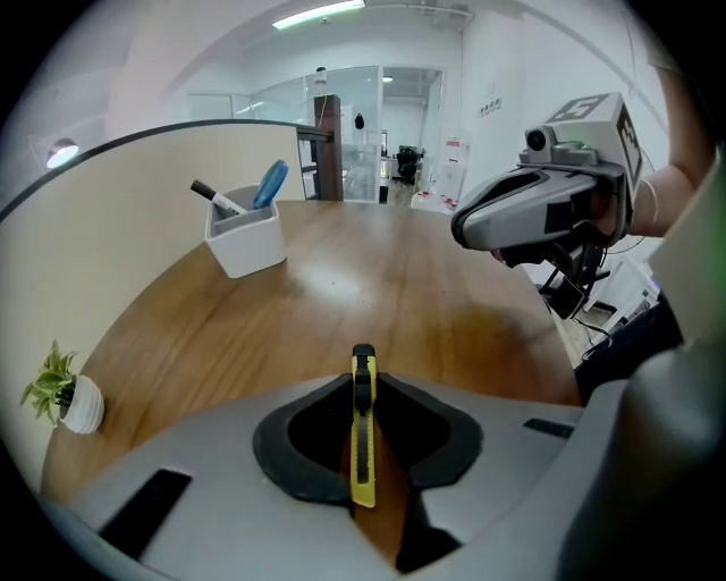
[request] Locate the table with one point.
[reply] x=373, y=272
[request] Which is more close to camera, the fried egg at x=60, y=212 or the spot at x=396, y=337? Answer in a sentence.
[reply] I don't see the fried egg anywhere in the frame.
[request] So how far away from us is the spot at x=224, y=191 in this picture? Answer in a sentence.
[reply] I'd estimate 12.7 inches.
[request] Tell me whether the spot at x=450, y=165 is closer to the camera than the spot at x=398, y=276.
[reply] No
